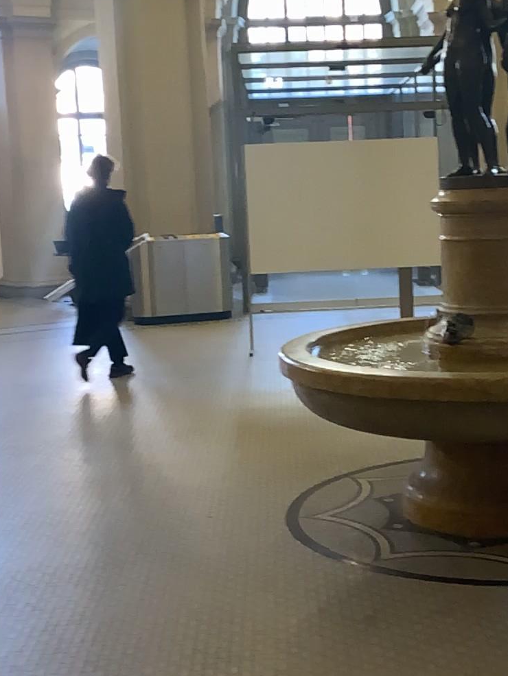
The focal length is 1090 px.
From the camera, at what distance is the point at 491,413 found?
4.00m

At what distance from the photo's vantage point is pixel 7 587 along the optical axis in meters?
4.33

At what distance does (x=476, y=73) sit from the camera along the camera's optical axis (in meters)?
4.79

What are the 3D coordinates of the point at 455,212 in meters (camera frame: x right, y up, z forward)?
(0.89, 0.56, 4.78)

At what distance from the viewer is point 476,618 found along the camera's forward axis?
379 cm

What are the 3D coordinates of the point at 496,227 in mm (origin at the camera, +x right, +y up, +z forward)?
(1054, 479, 4666)

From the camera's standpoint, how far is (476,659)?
3484 millimetres

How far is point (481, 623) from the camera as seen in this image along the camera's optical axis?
375cm

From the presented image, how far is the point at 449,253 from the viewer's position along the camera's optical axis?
4.88 m

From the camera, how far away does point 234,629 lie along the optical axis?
384 cm

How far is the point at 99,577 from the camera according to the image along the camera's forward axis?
14.4 feet
